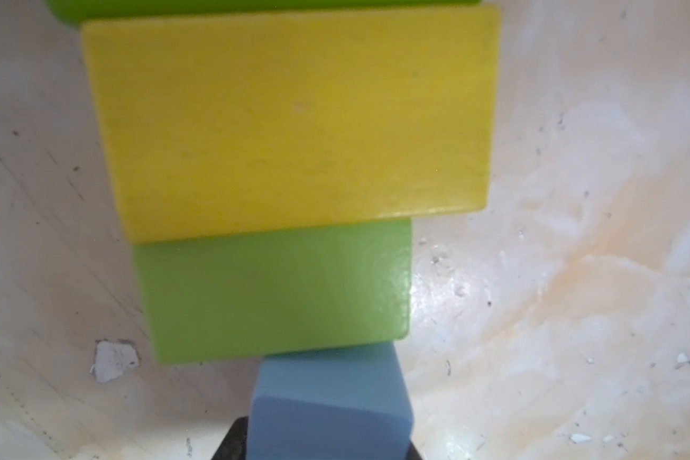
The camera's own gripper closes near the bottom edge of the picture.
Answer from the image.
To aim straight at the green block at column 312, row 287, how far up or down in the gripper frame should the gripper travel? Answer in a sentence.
The tool-frame vertical offset from the gripper line to the green block at column 312, row 287 comes out to 0.051 meters up.
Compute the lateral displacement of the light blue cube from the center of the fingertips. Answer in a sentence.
Lining my fingers up with the light blue cube takes a sideways move of 0.004 meters right.
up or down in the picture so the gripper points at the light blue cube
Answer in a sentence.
In the camera picture, the jaws need to travel toward the light blue cube by going up.
